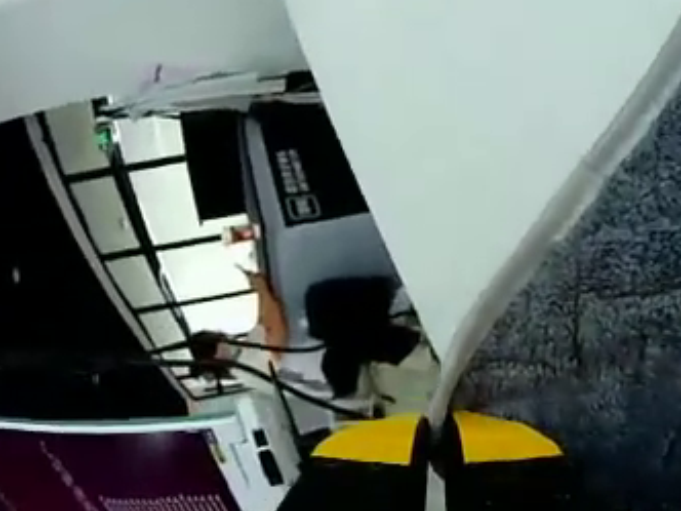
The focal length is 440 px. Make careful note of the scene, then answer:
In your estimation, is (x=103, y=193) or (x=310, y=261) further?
(x=103, y=193)

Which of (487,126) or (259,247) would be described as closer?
(487,126)

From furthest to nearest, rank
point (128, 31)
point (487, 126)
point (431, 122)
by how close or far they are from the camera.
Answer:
point (128, 31)
point (431, 122)
point (487, 126)

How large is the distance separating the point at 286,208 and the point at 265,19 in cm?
110.2

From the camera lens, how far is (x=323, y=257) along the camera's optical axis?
6.701 feet

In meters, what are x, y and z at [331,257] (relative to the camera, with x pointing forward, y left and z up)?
(2.060, 0.044, -0.010)

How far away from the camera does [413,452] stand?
88 millimetres

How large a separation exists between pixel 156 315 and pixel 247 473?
501.3cm

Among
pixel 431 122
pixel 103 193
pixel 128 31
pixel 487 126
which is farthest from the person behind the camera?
pixel 103 193

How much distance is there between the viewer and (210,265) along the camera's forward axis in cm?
456.3

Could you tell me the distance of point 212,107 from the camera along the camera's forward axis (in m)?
2.16

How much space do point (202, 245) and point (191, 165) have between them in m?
1.33

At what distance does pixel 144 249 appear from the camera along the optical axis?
4127mm

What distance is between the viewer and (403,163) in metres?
0.30

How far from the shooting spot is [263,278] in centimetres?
222.1

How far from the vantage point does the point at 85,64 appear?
6.452 feet

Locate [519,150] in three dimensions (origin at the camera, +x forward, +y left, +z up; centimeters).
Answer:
(17.2, -7.7, 4.5)

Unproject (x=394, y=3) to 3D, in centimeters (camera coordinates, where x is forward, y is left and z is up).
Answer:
(26.3, -3.1, 17.4)

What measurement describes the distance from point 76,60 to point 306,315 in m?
1.92

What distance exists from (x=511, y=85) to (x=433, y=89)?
75 millimetres

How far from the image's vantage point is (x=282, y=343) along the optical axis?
7.152ft

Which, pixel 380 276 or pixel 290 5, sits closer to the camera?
pixel 290 5

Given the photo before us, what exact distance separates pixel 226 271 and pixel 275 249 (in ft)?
9.59
